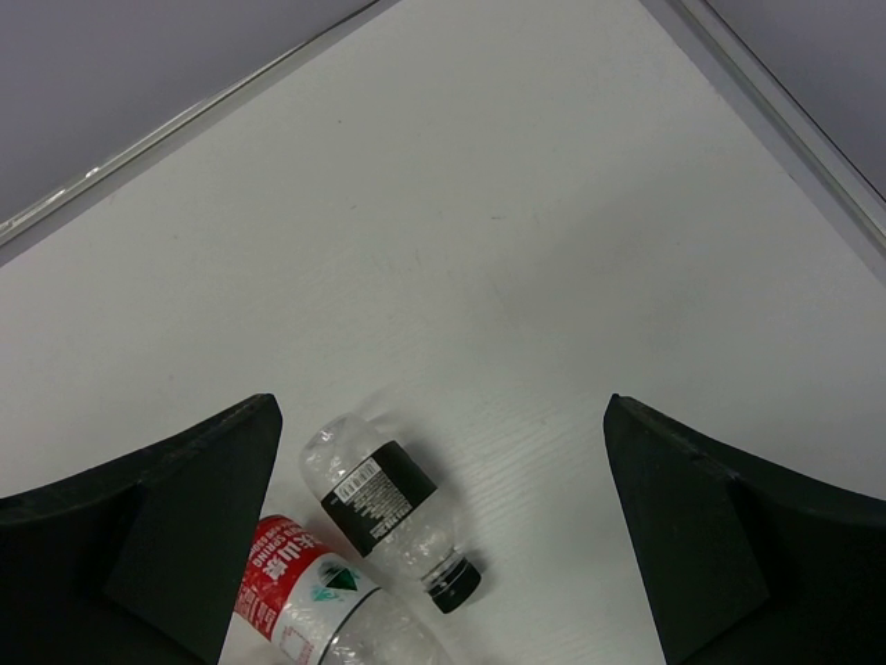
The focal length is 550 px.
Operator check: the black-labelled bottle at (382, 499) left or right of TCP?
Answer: Left
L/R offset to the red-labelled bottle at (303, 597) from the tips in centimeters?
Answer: Left 7.9 cm
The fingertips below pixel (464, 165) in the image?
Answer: Yes
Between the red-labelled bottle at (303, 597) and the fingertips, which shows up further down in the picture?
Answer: The red-labelled bottle at (303, 597)
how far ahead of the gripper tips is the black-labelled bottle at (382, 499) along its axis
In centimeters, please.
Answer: Approx. 5.3 cm
